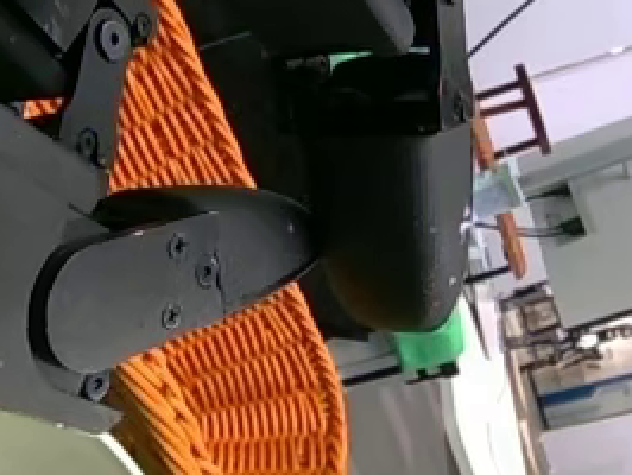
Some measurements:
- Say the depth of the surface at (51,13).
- approximately 121mm
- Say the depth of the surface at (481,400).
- approximately 1350mm
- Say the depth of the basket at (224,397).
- approximately 496mm
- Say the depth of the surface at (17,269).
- approximately 96mm
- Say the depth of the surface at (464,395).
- approximately 1215mm
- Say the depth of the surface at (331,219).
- approximately 139mm
